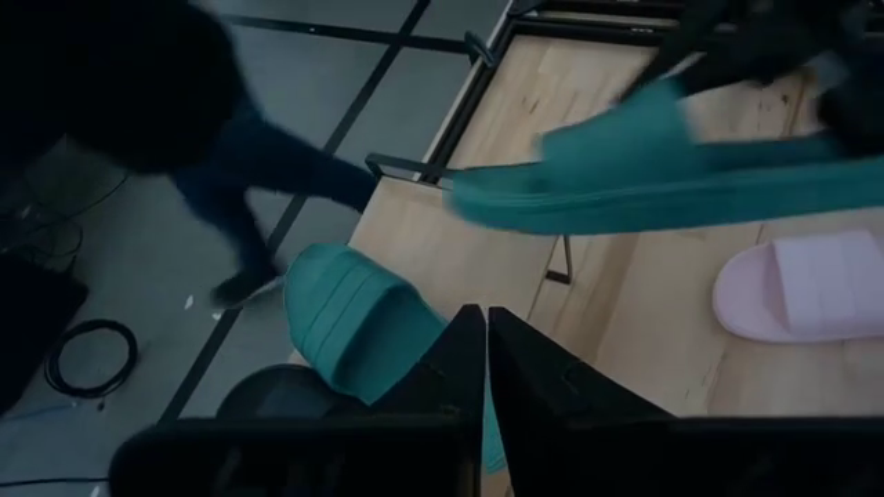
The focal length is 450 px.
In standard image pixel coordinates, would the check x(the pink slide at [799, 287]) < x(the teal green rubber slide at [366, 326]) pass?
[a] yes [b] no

b

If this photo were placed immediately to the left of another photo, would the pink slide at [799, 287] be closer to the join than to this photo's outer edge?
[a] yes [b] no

a

